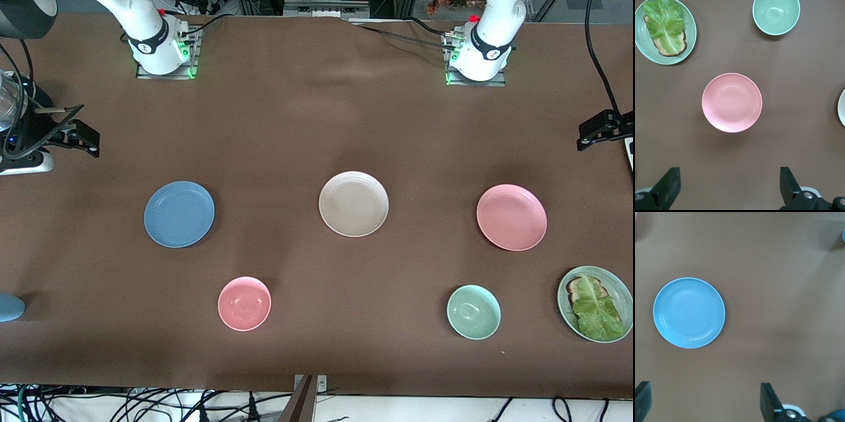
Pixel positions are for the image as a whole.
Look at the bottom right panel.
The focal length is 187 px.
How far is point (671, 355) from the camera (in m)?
0.561
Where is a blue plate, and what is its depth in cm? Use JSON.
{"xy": [688, 313], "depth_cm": 53.5}
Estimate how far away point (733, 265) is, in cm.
51.4
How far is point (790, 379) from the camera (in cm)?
58.2
